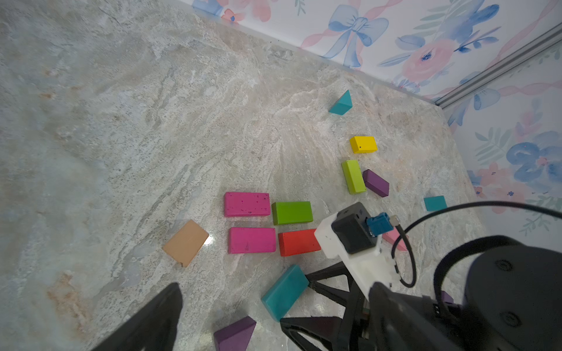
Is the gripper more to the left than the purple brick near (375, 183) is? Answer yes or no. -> Yes.
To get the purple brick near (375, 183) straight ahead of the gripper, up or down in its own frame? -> Down.
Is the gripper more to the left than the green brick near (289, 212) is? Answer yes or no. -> Yes.
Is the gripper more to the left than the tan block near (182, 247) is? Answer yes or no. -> No.
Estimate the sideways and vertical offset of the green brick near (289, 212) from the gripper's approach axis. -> 0.019 metres to the right, 0.080 metres down.
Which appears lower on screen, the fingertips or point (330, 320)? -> Point (330, 320).
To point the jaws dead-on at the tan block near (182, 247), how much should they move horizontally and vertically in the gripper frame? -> 0.095 metres to the left, 0.059 metres down.
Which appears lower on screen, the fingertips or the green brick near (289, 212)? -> The fingertips.
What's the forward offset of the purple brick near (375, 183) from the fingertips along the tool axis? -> 0.279 metres.
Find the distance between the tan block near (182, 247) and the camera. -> 0.198 metres.
